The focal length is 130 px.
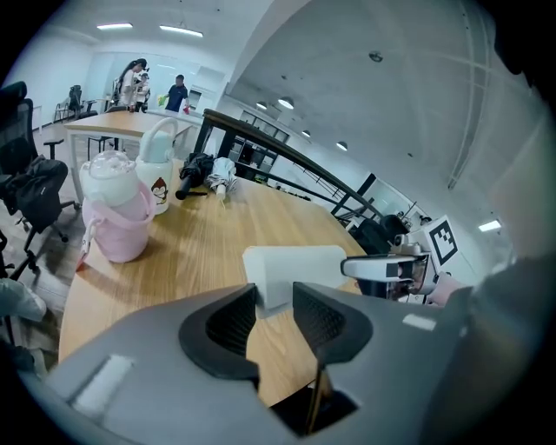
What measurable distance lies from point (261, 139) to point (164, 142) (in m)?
0.619

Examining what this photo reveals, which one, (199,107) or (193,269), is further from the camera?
(199,107)

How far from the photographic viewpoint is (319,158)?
6.173 m

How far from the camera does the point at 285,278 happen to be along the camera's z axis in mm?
114

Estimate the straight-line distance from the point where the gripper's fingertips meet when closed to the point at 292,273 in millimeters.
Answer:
13

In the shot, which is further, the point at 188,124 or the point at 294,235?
the point at 188,124

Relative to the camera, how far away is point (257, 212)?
0.492 m

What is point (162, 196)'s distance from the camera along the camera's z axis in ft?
0.792

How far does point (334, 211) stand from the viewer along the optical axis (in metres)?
1.510

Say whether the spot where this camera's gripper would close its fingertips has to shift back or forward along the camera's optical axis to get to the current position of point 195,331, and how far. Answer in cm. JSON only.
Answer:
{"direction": "back", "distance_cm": 6.7}

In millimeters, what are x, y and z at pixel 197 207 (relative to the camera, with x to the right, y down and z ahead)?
(-223, -36, 353)

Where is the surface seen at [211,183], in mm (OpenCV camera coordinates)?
(-221, -128, 433)

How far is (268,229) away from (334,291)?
0.367 meters

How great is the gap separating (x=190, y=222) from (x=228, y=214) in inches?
4.94

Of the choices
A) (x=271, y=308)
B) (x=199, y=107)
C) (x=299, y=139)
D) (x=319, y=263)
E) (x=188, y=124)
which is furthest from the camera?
(x=299, y=139)

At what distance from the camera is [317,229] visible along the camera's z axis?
65.7cm

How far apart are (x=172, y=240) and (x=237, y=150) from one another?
21.240 feet

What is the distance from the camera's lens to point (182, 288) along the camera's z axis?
18.4 cm

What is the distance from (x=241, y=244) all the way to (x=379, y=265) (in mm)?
295

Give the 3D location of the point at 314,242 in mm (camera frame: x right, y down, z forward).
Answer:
(170, 95, 533)

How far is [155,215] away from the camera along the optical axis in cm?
25.3

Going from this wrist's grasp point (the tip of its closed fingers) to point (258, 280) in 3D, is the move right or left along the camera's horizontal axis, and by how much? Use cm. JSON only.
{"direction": "left", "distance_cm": 2.2}

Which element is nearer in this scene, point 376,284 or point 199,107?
point 376,284

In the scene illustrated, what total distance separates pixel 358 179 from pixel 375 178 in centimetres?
99.4

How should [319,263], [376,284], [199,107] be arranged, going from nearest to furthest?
1. [319,263]
2. [376,284]
3. [199,107]

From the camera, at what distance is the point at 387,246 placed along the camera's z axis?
0.787 meters

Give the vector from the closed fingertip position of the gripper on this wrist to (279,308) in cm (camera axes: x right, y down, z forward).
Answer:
(-0.3, 3.3, 0.2)
